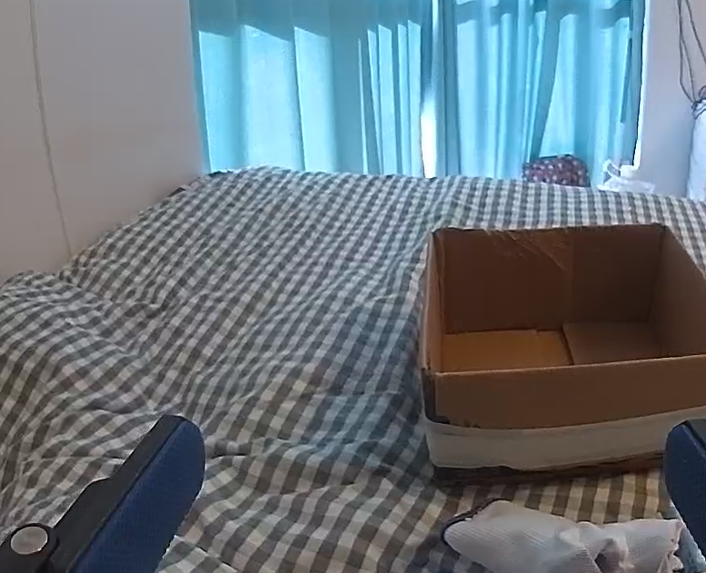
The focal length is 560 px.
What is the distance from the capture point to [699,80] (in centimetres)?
182.3

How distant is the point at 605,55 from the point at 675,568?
7.639ft

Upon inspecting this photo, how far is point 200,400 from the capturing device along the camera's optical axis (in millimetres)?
465

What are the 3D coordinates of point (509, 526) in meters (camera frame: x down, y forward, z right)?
(0.131, 0.275, 0.081)

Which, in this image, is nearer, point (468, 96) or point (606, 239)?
point (606, 239)

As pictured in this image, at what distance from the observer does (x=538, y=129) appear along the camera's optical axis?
7.542ft

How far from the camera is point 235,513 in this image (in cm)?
34.7

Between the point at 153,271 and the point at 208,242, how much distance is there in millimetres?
84

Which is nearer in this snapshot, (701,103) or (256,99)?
(256,99)

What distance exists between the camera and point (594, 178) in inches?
90.44

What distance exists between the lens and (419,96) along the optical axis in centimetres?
223.8

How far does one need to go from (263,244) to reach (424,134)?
1.876 meters

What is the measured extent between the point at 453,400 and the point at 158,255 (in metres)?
0.477

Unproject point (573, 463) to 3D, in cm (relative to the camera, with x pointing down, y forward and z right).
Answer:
(12.1, 34.2, 14.5)

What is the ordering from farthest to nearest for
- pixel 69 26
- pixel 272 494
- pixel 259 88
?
pixel 259 88, pixel 69 26, pixel 272 494

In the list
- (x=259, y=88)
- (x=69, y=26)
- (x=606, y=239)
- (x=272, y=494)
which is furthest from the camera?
(x=259, y=88)

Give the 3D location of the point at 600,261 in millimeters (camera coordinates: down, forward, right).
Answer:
(-21, 462, 218)

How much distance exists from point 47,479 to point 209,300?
28.4 centimetres

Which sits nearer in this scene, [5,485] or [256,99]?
[5,485]

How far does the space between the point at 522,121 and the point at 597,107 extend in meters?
0.341

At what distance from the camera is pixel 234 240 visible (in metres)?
0.703

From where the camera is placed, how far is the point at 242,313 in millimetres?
571

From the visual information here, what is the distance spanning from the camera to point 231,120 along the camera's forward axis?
1.147 metres
